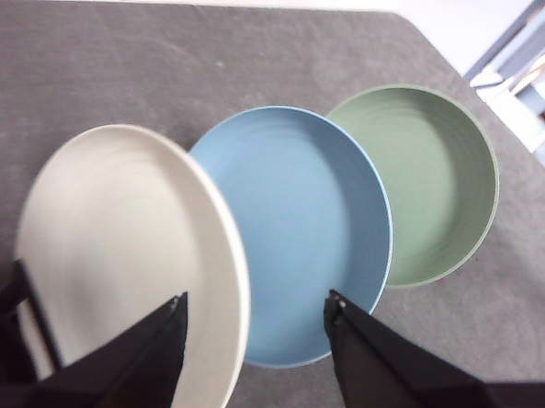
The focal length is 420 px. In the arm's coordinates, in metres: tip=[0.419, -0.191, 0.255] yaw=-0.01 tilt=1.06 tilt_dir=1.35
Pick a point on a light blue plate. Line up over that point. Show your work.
Light blue plate: at (300, 187)
Going straight down, the gripper lands at: (178, 403)
Gap right in the picture ~ 0.076 m
Gap up in the picture ~ 0.166 m
Picture right, in the arm's axes = (cos(yaw), sin(yaw)) = (cos(-0.01), sin(-0.01)) = (1.000, -0.010)
Picture up, in the arm's axes = (-sin(yaw), cos(yaw)) = (0.010, 1.000)
Move = gap right * picture right + gap up * picture up = 0.076 * (1.000, -0.010) + 0.166 * (0.010, 1.000) = (0.078, 0.165) m
Target = tip + move = (0.419, -0.191) + (0.078, 0.165) = (0.497, -0.026) m
Distance to move = sqrt(0.078**2 + 0.165**2) = 0.183 m
Already lined up (within 0.02 m)? 0.183 >= 0.02, so no
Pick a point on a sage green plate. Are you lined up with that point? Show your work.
Sage green plate: at (427, 147)
Going straight down, the gripper lands at: (178, 403)
Gap right in the picture ~ 0.208 m
Gap up in the picture ~ 0.245 m
Picture right, in the arm's axes = (cos(yaw), sin(yaw)) = (cos(-0.01), sin(-0.01)) = (1.000, -0.010)
Picture up, in the arm's axes = (-sin(yaw), cos(yaw)) = (0.010, 1.000)
Move = gap right * picture right + gap up * picture up = 0.208 * (1.000, -0.010) + 0.245 * (0.010, 1.000) = (0.210, 0.243) m
Target = tip + move = (0.419, -0.191) + (0.210, 0.243) = (0.629, 0.052) m
Distance to move = sqrt(0.210**2 + 0.243**2) = 0.321 m
Lined up (within 0.02 m)? 0.321 >= 0.02, so no
